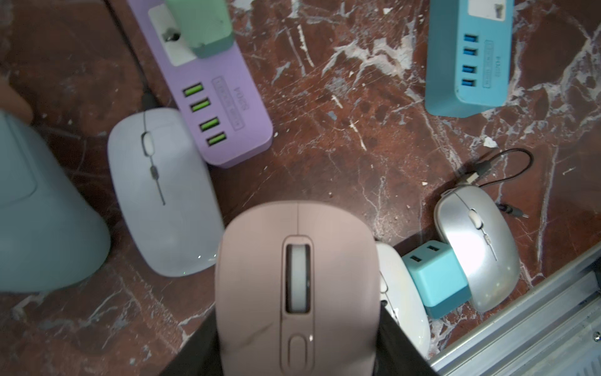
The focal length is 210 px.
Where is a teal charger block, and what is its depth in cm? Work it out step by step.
Position in the image: (433, 265)
Edge pixels: (416, 287), (461, 267)
Size in the image = √((461 - 416)² + (287 - 267)²) = 49 px
Physical size ≈ 4.0 cm
Depth = focal length · physical size / size in the image = 210 · 4.0 / 49 = 17.1 cm
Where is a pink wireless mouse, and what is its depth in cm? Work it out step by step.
Position in the image: (274, 317)
Edge pixels: (215, 288), (379, 288)
Size in the image = 379 - 215 = 164 px
Physical size ≈ 5.2 cm
Depth = focal length · physical size / size in the image = 210 · 5.2 / 164 = 6.7 cm
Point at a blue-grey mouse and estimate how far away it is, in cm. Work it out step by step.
Position in the image: (470, 222)
Edge pixels: (454, 188), (505, 298)
Size in the image = √((505 - 454)² + (298 - 188)²) = 121 px
Physical size ≈ 10.5 cm
Depth = focal length · physical size / size in the image = 210 · 10.5 / 121 = 18.2 cm
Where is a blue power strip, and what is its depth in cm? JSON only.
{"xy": [470, 25], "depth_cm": 16.0}
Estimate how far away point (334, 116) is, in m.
0.178
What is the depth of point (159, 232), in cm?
13.9
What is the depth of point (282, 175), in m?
0.173
